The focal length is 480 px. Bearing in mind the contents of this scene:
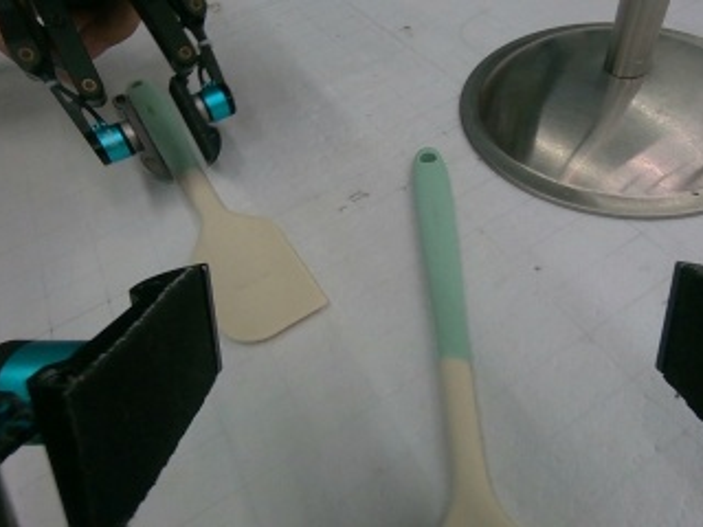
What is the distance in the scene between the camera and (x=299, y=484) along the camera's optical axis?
0.144 meters

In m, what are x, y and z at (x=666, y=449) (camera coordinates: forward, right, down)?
(0.130, 0.091, 0.053)

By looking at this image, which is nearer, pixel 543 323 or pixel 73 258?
pixel 543 323

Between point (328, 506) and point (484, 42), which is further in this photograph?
point (484, 42)

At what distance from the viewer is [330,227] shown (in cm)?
20.6

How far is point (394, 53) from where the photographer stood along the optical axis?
0.281 metres

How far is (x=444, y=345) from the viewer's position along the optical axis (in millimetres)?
158

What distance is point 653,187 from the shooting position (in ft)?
0.598

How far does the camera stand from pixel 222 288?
0.641ft

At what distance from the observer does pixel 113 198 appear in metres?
0.242

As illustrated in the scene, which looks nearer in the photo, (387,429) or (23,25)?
(387,429)

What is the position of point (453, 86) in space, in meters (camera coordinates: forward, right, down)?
(0.252, 0.055, -0.095)

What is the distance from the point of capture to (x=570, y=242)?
179 millimetres

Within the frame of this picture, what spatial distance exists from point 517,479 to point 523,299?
0.062 m

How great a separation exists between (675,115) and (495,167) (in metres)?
0.083

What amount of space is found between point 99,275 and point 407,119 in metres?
0.160

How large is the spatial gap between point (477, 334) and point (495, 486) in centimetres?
4.9
